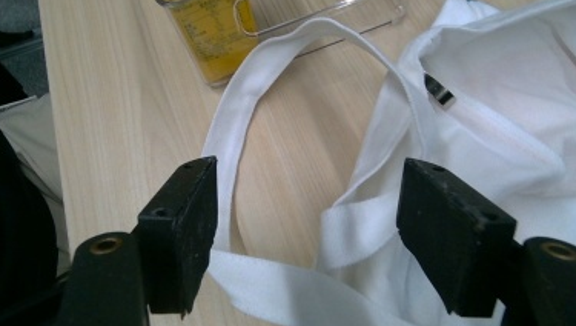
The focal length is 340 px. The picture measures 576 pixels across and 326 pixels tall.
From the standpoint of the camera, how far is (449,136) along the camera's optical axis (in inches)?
7.21

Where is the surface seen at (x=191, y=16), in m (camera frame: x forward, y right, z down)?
(0.167, -0.050, -0.075)

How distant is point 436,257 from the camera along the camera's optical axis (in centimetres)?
8.2

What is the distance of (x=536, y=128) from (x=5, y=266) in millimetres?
376

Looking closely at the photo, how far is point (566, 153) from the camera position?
0.531 ft

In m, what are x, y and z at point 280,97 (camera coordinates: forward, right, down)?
(0.223, -0.005, -0.044)

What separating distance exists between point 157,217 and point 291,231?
13.0 centimetres

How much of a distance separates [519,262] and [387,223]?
7.4cm

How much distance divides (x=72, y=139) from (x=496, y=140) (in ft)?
0.846

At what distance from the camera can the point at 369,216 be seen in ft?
0.467

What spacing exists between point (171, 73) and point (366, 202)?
17.0 centimetres

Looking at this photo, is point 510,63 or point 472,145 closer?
point 472,145

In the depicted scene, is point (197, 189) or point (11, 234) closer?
point (197, 189)

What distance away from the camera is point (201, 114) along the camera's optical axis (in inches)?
8.75

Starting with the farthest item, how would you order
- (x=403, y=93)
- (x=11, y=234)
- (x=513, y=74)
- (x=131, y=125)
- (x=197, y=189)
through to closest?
(x=11, y=234) > (x=131, y=125) > (x=513, y=74) > (x=403, y=93) > (x=197, y=189)

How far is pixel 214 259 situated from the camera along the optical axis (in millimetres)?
153

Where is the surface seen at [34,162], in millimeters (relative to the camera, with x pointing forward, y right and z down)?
(320, -252, -1)

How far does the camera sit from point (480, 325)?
14.3 centimetres

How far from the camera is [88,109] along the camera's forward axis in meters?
0.231

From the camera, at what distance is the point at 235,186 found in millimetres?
203

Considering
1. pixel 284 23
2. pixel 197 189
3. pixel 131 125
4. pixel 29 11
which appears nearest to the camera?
pixel 197 189

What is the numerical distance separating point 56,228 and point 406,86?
334 mm

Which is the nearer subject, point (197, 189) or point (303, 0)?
point (197, 189)
